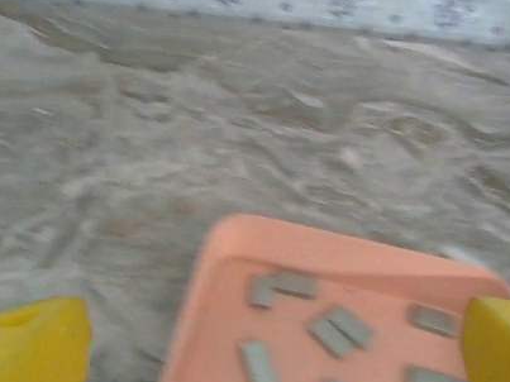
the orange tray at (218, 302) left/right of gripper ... left
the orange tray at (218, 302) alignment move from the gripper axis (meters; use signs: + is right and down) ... [-0.033, 0.145]
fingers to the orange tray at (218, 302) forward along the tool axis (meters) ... 0.157
